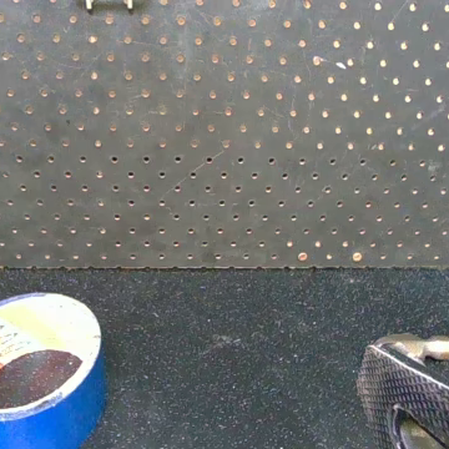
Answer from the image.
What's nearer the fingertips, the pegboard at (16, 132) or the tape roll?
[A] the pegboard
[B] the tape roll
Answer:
B
